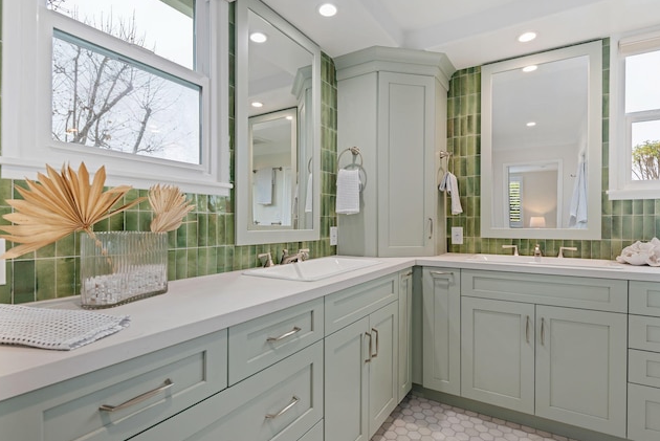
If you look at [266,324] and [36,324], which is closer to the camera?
[36,324]

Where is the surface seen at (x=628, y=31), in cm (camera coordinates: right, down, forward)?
(192, -122, 218)

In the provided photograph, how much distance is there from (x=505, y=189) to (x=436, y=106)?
2.67 ft

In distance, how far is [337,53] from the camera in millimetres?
2449

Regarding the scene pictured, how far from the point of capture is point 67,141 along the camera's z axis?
1.13 metres

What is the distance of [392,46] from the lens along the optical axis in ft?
7.78

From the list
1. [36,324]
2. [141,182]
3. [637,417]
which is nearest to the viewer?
[36,324]

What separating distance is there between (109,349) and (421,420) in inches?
75.6

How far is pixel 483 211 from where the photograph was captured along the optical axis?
8.60 ft

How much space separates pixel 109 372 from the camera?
0.66m

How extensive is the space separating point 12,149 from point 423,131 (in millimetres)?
2215

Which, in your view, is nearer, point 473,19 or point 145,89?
point 145,89

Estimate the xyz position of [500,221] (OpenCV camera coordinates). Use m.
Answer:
(1.29, 0.01, 2.57)

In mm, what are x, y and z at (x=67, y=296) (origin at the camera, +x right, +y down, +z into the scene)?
(-841, 245, 1083)

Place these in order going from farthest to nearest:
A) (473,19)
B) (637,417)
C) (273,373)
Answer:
(473,19), (637,417), (273,373)

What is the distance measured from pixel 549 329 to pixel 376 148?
153 centimetres

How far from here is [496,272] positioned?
2.01 m

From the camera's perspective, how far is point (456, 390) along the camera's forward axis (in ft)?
6.95

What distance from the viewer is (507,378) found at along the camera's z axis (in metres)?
1.98

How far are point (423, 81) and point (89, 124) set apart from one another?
2085 mm

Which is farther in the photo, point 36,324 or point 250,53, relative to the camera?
point 250,53

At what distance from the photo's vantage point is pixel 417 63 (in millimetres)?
2426

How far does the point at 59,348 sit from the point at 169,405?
0.27 metres
